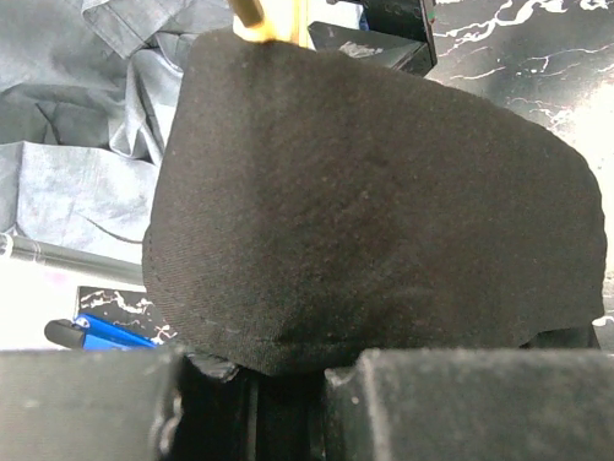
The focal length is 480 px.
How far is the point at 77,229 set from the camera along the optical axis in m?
0.552

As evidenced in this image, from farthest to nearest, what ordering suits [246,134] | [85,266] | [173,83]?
[173,83] > [85,266] > [246,134]

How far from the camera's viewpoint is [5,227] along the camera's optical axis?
1.645ft

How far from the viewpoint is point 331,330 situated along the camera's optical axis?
0.075 metres

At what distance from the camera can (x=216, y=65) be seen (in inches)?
2.90

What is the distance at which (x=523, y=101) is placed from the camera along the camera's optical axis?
47.6cm

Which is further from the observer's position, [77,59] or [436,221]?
[77,59]

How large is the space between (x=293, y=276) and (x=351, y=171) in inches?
0.75

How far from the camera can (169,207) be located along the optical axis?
77mm

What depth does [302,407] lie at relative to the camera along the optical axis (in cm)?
7.8

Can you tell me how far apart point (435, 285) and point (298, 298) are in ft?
0.088

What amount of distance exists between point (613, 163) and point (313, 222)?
0.464m

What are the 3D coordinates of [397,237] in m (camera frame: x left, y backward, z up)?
(-0.015, -0.081, -0.001)

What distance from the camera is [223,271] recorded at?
0.072 metres

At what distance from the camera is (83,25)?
0.444 metres

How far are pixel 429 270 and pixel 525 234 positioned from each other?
0.109 feet

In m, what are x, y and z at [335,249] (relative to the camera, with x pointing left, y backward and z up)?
(-0.004, -0.075, -0.003)

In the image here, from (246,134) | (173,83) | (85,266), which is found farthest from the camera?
(173,83)

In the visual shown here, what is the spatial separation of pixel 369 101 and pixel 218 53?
0.025m

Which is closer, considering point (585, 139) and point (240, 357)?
point (240, 357)

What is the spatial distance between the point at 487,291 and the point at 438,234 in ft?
0.057

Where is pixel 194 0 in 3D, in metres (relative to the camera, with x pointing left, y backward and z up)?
(0.116, -0.479, 0.236)

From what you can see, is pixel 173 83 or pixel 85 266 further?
pixel 173 83
